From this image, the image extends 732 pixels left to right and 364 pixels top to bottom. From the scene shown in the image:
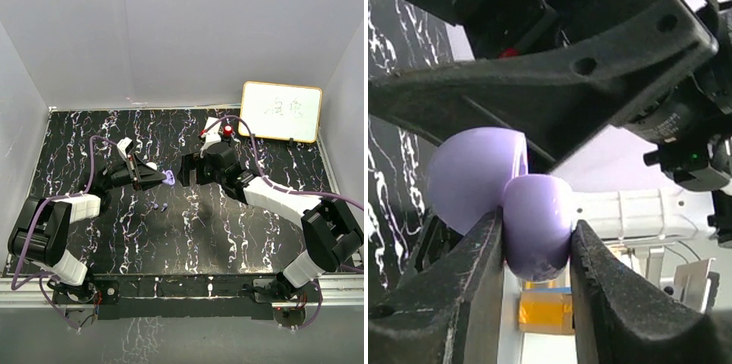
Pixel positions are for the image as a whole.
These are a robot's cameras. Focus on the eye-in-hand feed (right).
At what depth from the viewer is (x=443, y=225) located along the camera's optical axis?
585 millimetres

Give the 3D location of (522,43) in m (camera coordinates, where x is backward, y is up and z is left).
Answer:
(-0.241, 0.073, 0.014)

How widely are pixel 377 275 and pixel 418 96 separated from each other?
31.0 centimetres

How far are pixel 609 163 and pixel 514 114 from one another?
0.688 metres

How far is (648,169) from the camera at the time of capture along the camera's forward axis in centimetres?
86.1

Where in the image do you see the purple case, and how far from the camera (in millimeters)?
(477, 189), 142 millimeters

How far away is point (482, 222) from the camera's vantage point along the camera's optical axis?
12.9 cm

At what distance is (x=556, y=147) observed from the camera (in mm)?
194

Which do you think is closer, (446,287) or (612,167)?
(446,287)

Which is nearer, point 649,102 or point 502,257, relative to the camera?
point 502,257

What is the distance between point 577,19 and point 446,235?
1.407 feet

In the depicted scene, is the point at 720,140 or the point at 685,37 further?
the point at 720,140

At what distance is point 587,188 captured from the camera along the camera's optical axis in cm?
89.3

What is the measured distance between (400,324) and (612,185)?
83.6cm

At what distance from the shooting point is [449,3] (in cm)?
24.6

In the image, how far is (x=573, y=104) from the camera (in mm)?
185

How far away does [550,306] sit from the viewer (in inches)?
40.63

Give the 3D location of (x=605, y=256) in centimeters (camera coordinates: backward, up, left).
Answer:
(-11.0, -1.7, -1.3)
